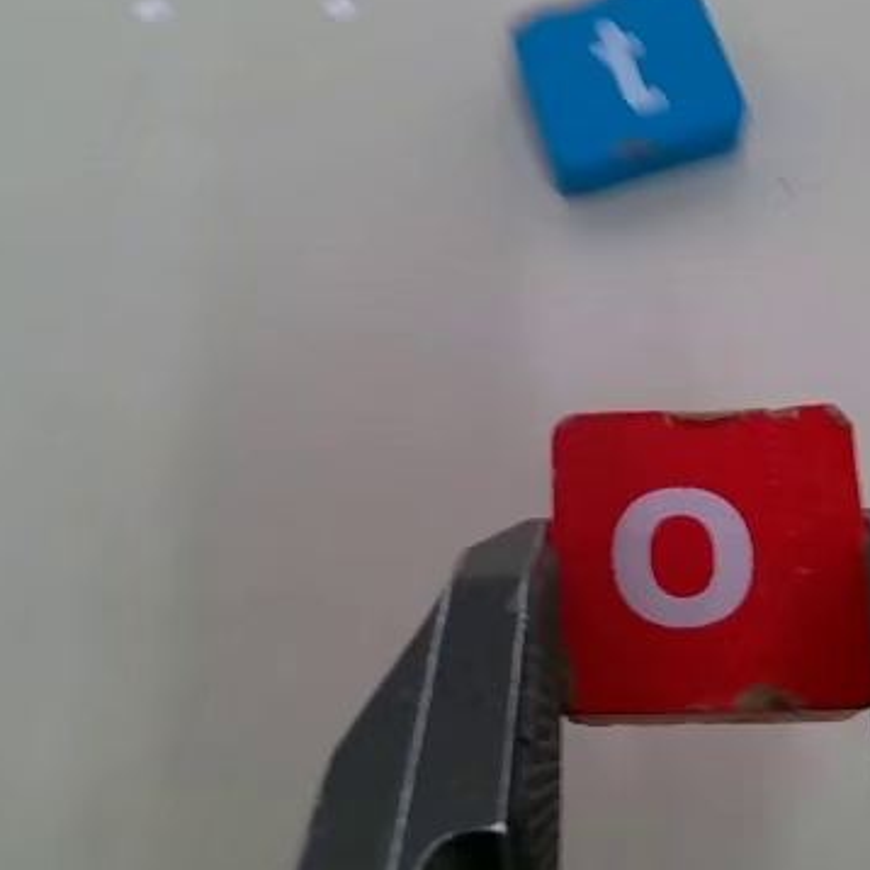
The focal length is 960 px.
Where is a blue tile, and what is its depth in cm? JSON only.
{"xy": [628, 76], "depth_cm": 15.4}
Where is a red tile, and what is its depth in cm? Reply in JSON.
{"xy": [708, 557], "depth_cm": 9.5}
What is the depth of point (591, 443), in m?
0.100
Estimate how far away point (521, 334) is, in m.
0.147
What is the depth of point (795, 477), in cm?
9.6
